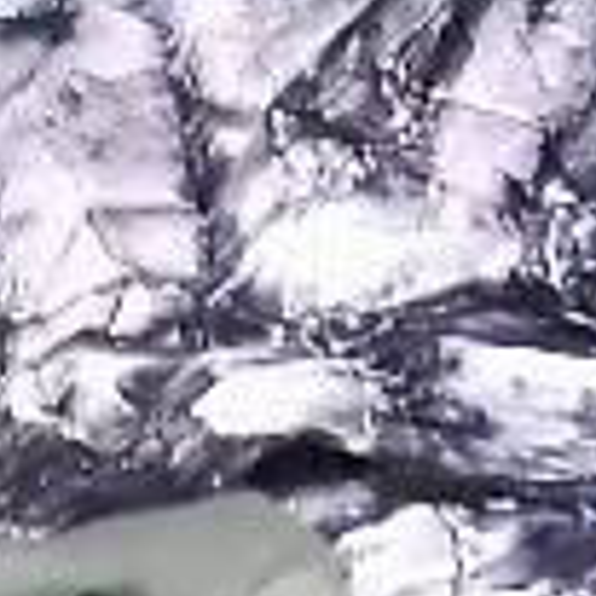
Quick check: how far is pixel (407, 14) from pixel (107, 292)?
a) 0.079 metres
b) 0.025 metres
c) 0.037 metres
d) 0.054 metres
a
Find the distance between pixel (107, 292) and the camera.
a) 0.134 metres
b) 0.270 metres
b
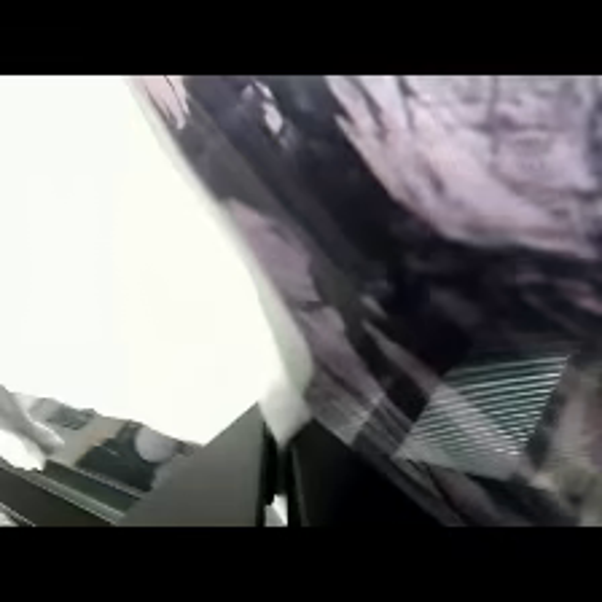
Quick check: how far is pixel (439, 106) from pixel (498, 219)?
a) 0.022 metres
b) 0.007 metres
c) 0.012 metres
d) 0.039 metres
a
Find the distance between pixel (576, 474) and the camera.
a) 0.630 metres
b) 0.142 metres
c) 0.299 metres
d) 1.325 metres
b
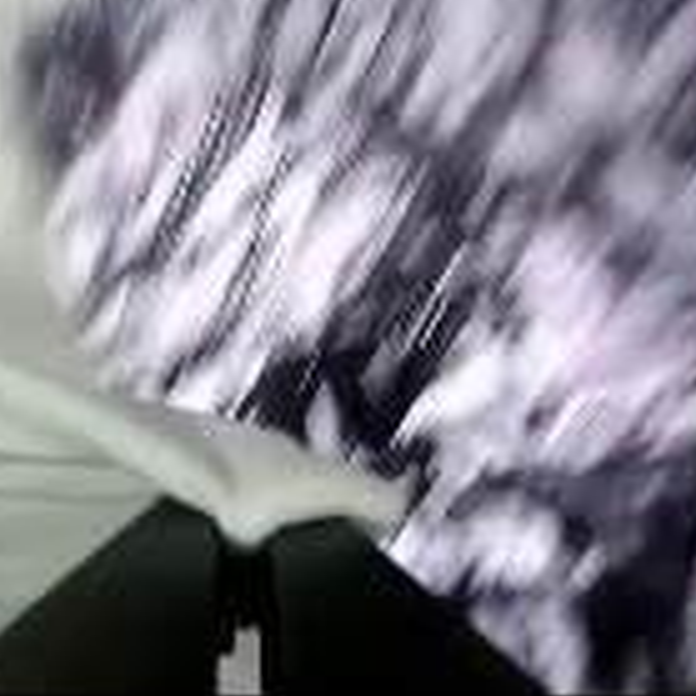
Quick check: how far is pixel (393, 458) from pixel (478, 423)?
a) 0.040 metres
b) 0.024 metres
a
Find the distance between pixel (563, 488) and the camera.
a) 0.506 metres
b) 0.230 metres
a
